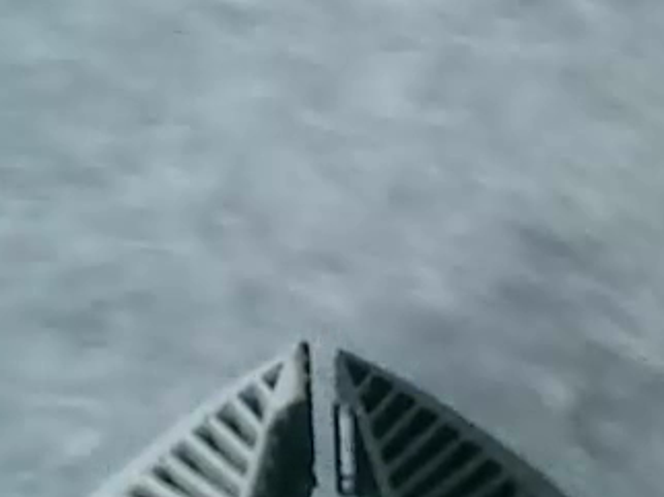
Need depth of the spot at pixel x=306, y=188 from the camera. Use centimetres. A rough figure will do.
The spot at pixel x=306, y=188 has a depth from the camera of 18 cm.
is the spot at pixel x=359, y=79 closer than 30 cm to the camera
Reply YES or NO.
YES
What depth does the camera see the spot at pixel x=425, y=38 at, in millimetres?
The camera sees the spot at pixel x=425, y=38 at a depth of 207 mm.
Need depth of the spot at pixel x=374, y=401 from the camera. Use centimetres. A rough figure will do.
The distance from the camera to the spot at pixel x=374, y=401 is 12 cm.
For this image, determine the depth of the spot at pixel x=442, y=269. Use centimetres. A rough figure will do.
The spot at pixel x=442, y=269 lies at roughly 18 cm from the camera.
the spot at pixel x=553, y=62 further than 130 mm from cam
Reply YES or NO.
YES
